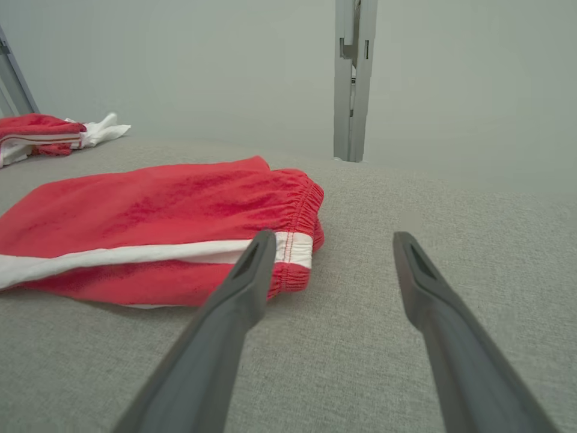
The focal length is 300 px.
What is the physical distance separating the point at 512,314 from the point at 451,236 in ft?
0.283

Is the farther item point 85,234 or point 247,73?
point 247,73

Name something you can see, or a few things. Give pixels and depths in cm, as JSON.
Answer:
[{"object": "shorts", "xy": [143, 228], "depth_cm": 24.5}]

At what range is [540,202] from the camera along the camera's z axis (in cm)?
30.8

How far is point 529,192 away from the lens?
32.7 centimetres

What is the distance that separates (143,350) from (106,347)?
27 mm

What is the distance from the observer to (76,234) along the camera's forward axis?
0.261 m

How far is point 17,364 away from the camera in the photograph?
207mm

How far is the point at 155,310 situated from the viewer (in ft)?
0.738

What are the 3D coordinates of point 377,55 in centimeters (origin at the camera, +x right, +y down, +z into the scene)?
(18.3, -33.0, 58.7)

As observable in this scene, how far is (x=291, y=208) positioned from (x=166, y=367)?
157 millimetres

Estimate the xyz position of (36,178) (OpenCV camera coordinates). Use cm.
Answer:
(-32.7, -4.9, 41.7)

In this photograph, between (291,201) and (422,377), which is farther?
(291,201)

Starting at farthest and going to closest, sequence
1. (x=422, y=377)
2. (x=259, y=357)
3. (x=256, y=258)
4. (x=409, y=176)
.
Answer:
1. (x=409, y=176)
2. (x=259, y=357)
3. (x=422, y=377)
4. (x=256, y=258)

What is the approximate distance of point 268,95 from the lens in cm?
71.6

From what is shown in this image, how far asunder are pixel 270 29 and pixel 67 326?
0.639 metres

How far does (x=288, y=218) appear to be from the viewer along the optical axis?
20.7 cm

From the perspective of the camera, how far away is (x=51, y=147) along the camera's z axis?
474mm
